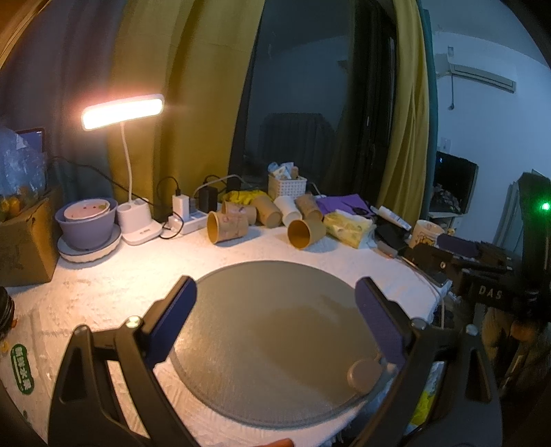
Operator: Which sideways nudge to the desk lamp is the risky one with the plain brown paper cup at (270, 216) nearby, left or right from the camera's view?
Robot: right
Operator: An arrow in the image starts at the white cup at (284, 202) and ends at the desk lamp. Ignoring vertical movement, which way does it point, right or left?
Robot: left
